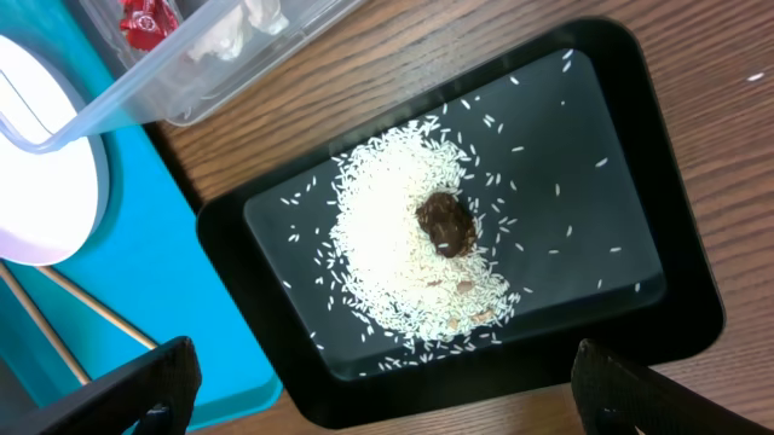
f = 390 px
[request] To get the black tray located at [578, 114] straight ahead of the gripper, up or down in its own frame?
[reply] Move the gripper up.
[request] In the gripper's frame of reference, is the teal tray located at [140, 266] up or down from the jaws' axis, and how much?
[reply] Go 105 mm down.
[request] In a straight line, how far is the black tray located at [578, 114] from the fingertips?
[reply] 189 mm from the fingertips.
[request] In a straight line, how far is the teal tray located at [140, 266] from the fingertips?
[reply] 312 mm from the fingertips.
